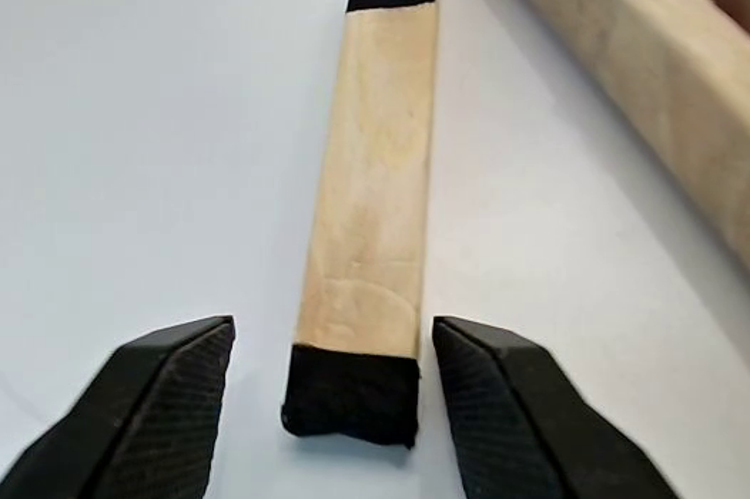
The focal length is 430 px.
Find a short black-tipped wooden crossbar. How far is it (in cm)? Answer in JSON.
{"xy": [370, 211], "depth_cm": 10.3}
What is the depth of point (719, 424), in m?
0.084
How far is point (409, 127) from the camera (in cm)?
10.9
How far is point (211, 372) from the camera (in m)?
0.087
